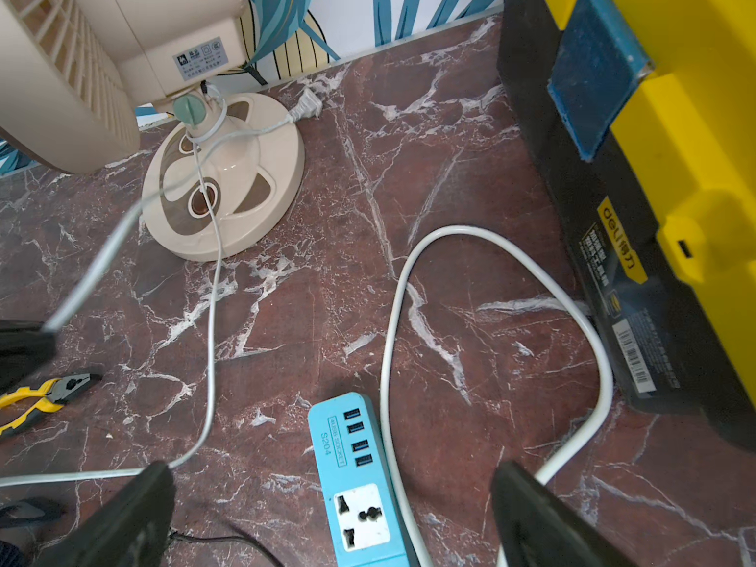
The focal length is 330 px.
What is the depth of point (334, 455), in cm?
25.2
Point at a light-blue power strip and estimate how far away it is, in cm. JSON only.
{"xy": [376, 560], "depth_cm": 22.4}
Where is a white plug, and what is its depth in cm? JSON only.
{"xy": [307, 109], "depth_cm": 41.2}
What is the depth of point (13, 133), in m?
0.192
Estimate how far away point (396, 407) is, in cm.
27.9
